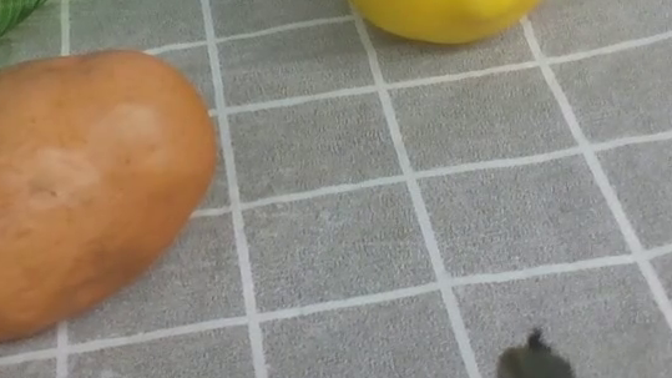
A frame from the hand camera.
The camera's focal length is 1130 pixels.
> Is the distance from the camera to the potato at <28, 193> smaller than the distance from the camera to point <116, 9>?
Options: Yes | No
Yes
> Between point <146, 19> and the potato at <28, 193>, how far is it?
Options: 14cm | 26cm
14cm
> Which is closer to where the photo was taken from, point <74, 121> or point <146, 19>?
Options: point <146, 19> | point <74, 121>
point <74, 121>
> What's the z-distance of point <153, 231> from the camera?
Options: 26cm | 52cm
26cm
> Is it the case that point <287, 36> is closer to the camera than point <153, 332>?
Options: Yes | No
No
> please estimate depth for point <157, 211>
Options: 8cm | 14cm | 47cm | 26cm
26cm
> What's the distance between point <116, 9> and point <157, 211>?
Options: 25cm | 14cm
14cm
